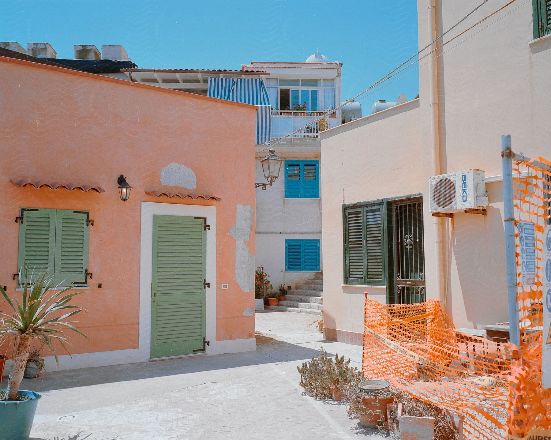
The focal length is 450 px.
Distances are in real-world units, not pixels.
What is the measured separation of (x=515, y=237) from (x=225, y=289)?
246 inches

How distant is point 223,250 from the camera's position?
855 cm

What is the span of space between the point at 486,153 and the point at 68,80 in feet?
21.5

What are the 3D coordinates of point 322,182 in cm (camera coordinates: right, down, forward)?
(105, -84, 1011)

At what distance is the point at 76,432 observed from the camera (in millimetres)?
4547

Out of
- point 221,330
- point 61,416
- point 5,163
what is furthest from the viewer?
point 221,330

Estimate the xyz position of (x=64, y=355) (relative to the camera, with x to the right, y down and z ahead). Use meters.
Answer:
(-3.25, 2.08, 6.96)

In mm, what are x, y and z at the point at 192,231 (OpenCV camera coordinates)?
(-1522, 218, 8234)

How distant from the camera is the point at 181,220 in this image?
8.13 metres

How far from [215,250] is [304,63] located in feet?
40.5

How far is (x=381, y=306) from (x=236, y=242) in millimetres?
3521

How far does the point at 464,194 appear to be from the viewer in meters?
6.29

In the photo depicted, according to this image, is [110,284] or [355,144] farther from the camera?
[355,144]

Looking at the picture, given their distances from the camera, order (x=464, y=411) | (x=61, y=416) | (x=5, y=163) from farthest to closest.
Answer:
(x=5, y=163) → (x=61, y=416) → (x=464, y=411)

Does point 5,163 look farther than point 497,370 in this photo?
Yes

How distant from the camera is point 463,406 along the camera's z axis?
3.72 m

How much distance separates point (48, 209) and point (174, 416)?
153 inches

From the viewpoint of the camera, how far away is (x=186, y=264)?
8117 mm

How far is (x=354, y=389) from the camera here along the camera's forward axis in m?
5.12

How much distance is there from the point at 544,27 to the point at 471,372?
14.7ft

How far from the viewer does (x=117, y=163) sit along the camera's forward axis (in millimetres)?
7629

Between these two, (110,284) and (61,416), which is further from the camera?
(110,284)

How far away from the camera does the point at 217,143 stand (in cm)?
868
